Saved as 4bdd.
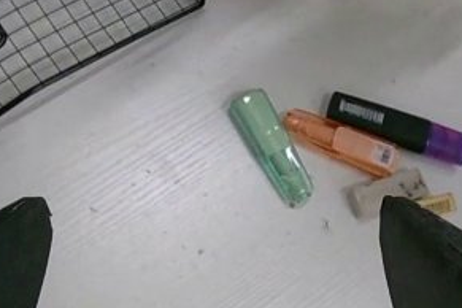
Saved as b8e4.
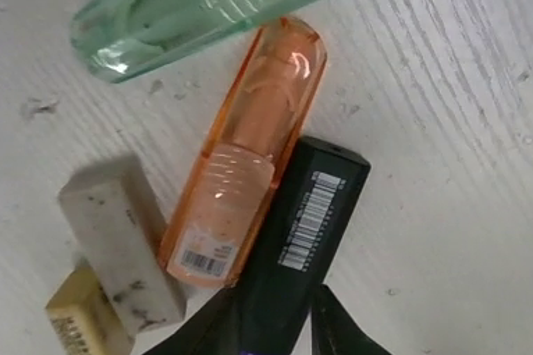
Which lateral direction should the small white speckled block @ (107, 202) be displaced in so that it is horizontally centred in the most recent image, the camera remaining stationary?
right
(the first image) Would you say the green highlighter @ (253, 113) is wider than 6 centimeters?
no
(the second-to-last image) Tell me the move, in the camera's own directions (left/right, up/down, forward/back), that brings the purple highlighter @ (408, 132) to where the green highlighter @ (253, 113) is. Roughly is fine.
left: 11 centimeters, up: 1 centimeter and back: 1 centimeter
